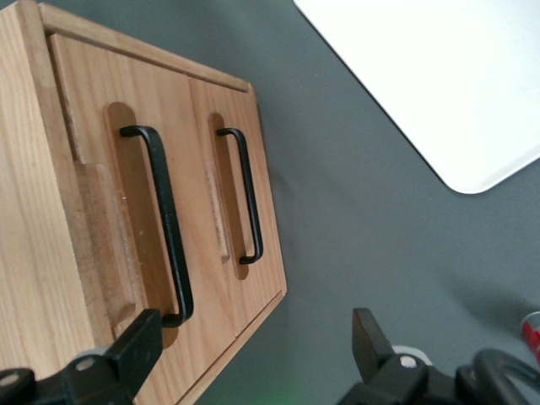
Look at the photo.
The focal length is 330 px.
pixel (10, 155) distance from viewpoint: 225 mm
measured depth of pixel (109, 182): 248 mm
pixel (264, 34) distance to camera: 482 mm
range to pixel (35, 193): 222 mm
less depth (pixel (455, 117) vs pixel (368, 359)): Pixel (368, 359)
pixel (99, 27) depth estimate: 255 mm
